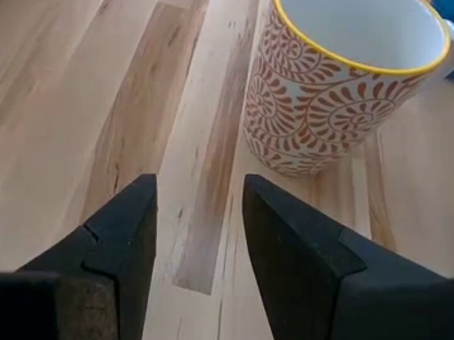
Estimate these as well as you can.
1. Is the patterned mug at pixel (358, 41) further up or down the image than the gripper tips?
Up.
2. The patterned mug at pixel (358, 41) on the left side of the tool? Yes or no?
No
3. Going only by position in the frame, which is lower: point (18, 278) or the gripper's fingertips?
Point (18, 278).
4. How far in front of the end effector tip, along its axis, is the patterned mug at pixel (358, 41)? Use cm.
Roughly 14.6 cm.
